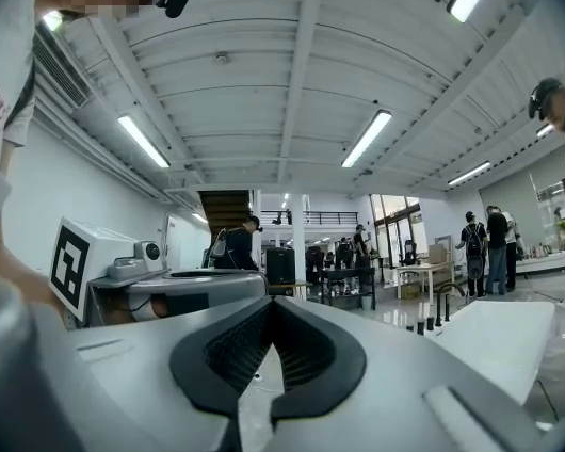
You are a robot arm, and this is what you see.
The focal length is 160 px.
### Okay, the spot at pixel (199, 129) versus the spot at pixel (353, 287): which one's closer to the camera? Answer in JSON.
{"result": "spot at pixel (199, 129)"}

### Which has the larger depth value, the spot at pixel (195, 251) or the spot at pixel (226, 219)? Answer in JSON.
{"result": "spot at pixel (195, 251)"}

### Determine whether the spot at pixel (233, 214) is positioned at a distance of less than 6 ft from the camera. Answer in JSON.
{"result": false}

### camera to the spot at pixel (290, 290) distance pls
In feet, please. Answer in JSON.
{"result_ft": 10.3}

### So how far is the spot at pixel (353, 287) from the spot at pixel (199, 129) in feet? Answer in JSON.
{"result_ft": 12.1}

### Where along the depth axis is the spot at pixel (271, 109), counting from the camera in feet? Answer in JSON.
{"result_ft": 5.5}

